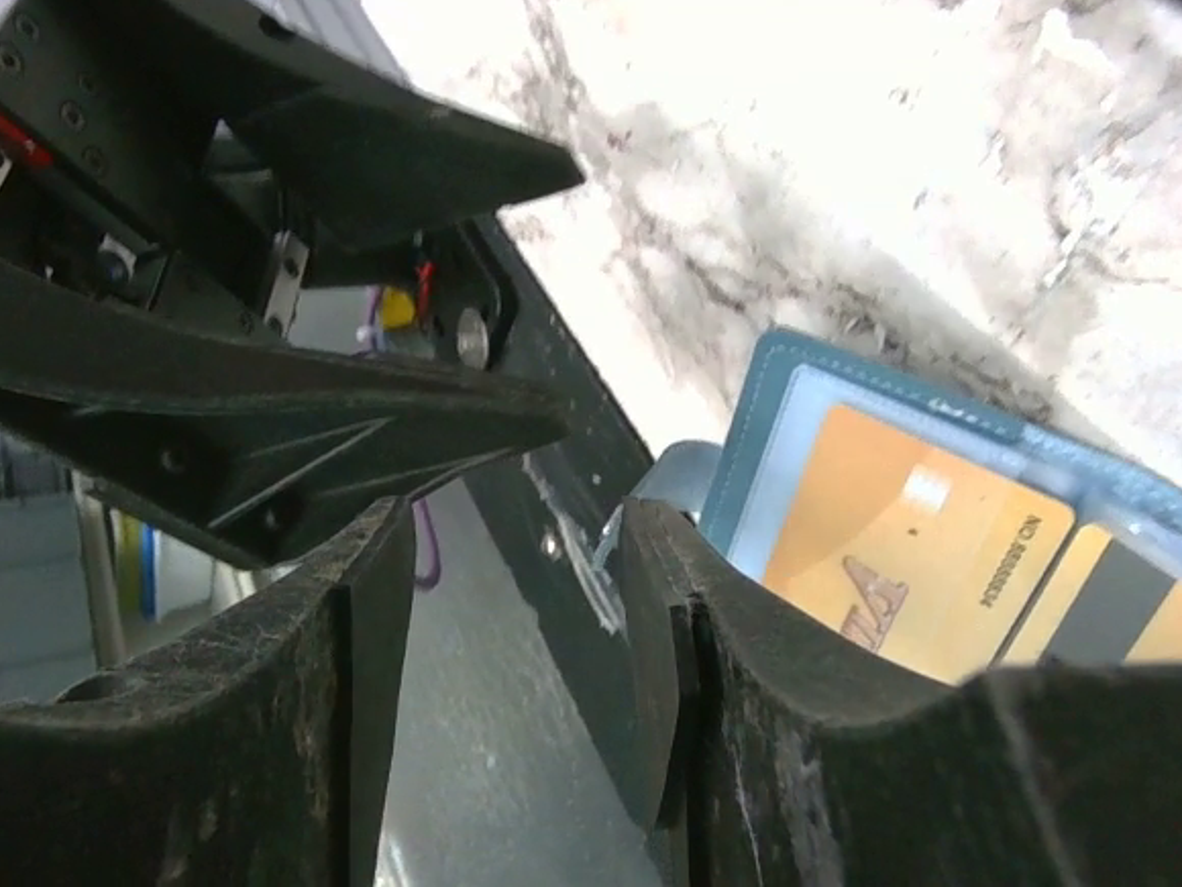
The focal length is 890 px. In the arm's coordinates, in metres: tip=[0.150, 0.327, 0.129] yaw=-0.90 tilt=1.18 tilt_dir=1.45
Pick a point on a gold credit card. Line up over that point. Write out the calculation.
Gold credit card: pixel (918, 545)
Where the gripper would land: (875, 451)
Error right in the image: about 0.006 m
Error up in the image: about -0.021 m
Image right, in the arm's axes = (cos(yaw), sin(yaw)) = (cos(-0.90), sin(-0.90)) = (0.622, -0.783)
Image up, in the arm's axes = (-sin(yaw), cos(yaw)) = (0.783, 0.622)
Move = error right * image right + error up * image up = 0.006 * (0.622, -0.783) + (-0.021) * (0.783, 0.622) = (-0.013, -0.018) m
New position = tip + move = (0.150, 0.327) + (-0.013, -0.018) = (0.137, 0.309) m
Distance to move = sqrt((-0.013)^2 + (-0.018)^2) = 0.022 m
Lined up already (within 0.02 m)? 0.022 >= 0.02, so no
